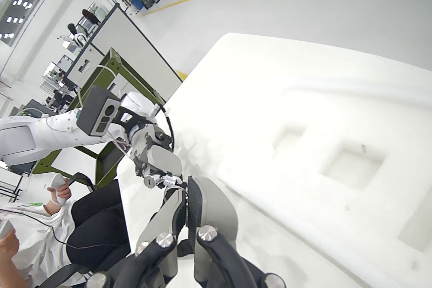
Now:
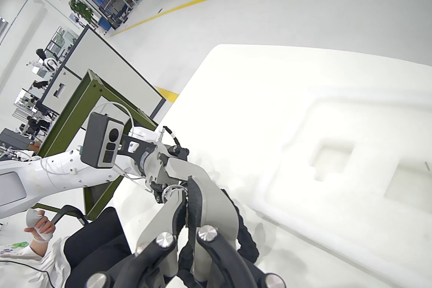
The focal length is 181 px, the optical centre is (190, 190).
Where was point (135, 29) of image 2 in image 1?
[166, 10]
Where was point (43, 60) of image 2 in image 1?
[74, 35]
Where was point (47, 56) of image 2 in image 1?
[78, 31]
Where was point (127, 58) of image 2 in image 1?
[154, 40]
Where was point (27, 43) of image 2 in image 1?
[60, 17]
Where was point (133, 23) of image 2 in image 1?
[165, 4]
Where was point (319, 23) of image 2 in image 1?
[346, 20]
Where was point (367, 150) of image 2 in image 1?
[318, 134]
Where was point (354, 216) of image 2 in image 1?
[292, 188]
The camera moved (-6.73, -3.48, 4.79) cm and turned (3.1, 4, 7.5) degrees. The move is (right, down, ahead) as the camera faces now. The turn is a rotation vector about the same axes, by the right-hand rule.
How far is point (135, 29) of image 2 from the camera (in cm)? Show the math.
Same point in image 1: (166, 10)
Lens distortion: too large to triangulate
Depth: about 381.1 cm
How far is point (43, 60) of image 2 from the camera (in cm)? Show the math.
Same point in image 1: (74, 35)
Lens distortion: too large to triangulate
Depth: about 425.0 cm
